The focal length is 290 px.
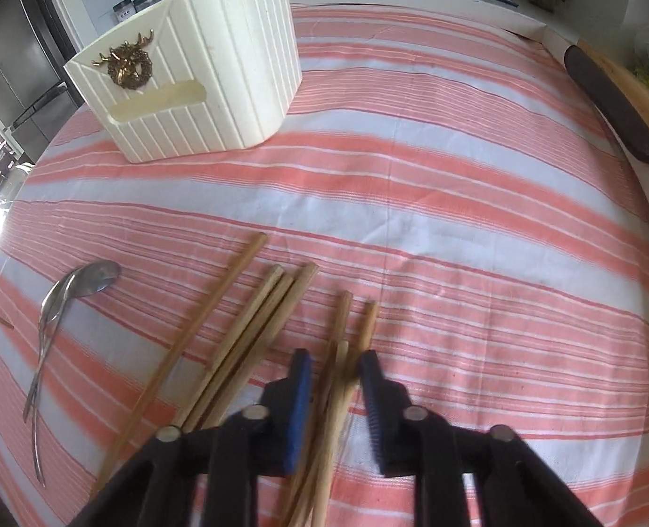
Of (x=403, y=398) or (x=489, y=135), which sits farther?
(x=489, y=135)

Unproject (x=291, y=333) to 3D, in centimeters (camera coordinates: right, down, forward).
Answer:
(-1.6, 3.3, 13.6)

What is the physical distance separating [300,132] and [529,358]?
0.205 m

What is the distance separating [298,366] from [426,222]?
104 millimetres

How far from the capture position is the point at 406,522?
0.088 metres

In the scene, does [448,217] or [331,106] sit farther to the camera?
[331,106]

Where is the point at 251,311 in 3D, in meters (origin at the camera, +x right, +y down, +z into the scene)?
(-0.036, 0.024, 0.140)

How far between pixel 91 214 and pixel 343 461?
272 mm

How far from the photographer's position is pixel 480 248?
0.472 feet

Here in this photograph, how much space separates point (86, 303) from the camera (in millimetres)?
157

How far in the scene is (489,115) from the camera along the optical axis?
0.191m

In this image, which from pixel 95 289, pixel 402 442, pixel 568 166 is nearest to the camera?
pixel 402 442

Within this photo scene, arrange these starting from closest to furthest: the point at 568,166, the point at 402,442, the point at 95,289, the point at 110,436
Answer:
the point at 402,442 → the point at 110,436 → the point at 95,289 → the point at 568,166

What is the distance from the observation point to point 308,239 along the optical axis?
0.157m

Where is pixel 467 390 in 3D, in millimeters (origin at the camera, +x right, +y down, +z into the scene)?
(66, 58, 113)

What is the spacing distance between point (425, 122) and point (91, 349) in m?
0.285

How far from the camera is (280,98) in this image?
19.1 centimetres

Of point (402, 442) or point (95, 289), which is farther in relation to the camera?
point (95, 289)

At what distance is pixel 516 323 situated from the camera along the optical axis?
4.86 inches

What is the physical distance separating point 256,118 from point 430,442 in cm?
20.2

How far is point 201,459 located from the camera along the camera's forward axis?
60 mm

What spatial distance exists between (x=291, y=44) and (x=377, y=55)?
0.370 feet

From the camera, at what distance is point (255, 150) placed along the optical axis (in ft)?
0.639
